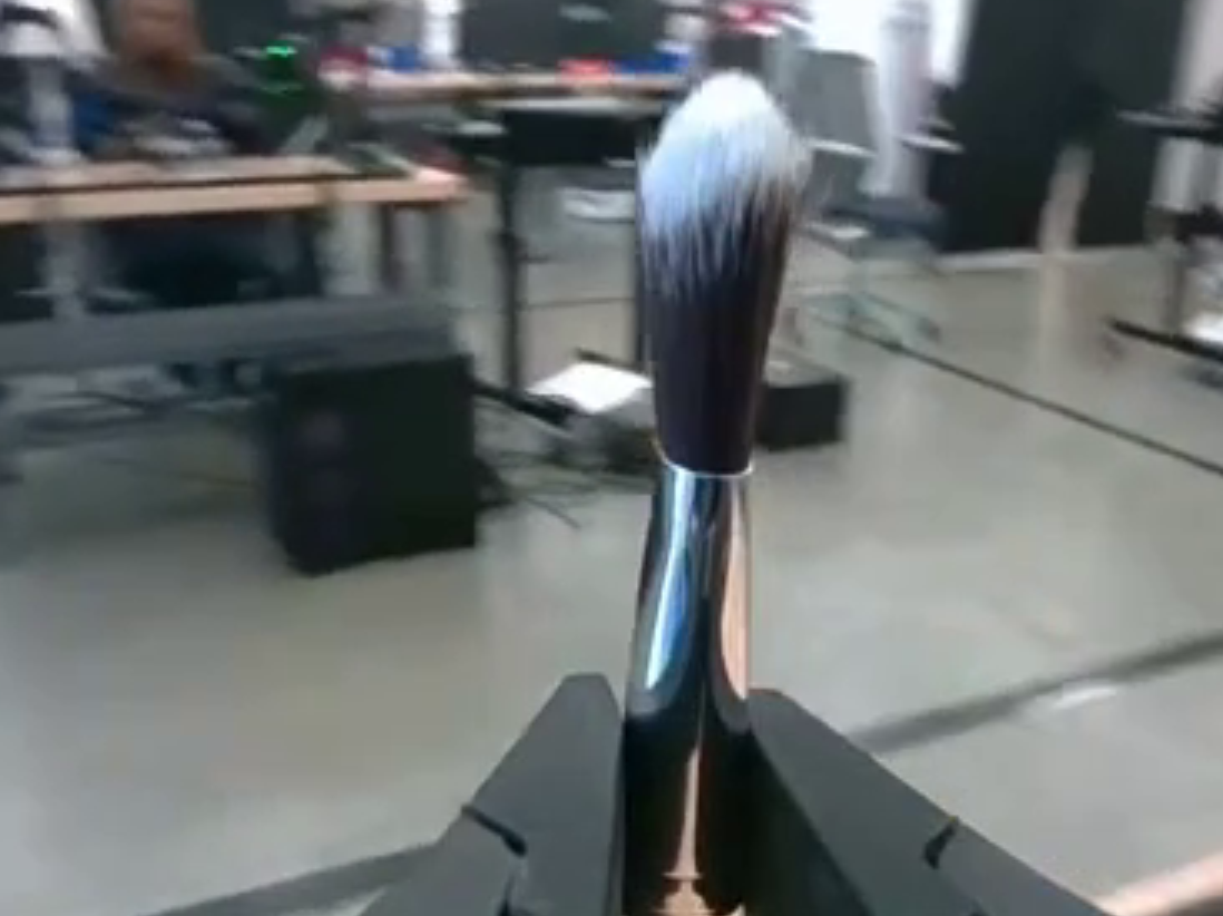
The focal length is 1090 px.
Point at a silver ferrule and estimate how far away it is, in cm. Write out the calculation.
Location: (690, 723)
Endpoints: (624, 708), (748, 713)
Apparent size = √((748 - 624)² + (713 - 708)²) = 124 px
Physical size ≈ 1.0 cm
Depth = focal length · physical size / apparent size = 1090 · 1.0 / 124 = 8.8 cm
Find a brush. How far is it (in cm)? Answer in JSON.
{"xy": [726, 165], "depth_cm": 7.9}
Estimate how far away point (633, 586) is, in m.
2.432
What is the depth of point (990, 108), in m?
4.902
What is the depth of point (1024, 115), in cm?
494.2
